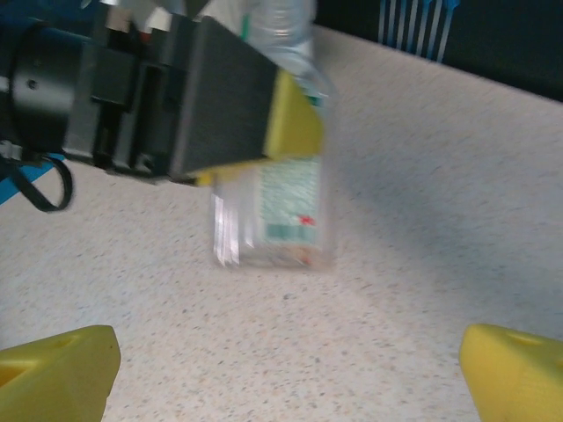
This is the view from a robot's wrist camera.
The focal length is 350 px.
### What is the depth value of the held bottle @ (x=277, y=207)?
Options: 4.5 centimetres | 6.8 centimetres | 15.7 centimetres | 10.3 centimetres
15.7 centimetres

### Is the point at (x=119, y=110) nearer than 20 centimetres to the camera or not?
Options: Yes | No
Yes

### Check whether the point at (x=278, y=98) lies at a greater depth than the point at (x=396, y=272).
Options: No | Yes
No

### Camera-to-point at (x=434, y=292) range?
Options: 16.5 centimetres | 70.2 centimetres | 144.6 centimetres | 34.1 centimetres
34.1 centimetres

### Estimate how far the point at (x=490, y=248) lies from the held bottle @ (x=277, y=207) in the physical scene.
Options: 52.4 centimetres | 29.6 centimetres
29.6 centimetres

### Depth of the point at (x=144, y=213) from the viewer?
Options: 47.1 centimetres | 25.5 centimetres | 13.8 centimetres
47.1 centimetres

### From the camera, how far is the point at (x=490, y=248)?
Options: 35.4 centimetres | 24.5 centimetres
35.4 centimetres

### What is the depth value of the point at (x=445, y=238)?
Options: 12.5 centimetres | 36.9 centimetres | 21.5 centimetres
36.9 centimetres

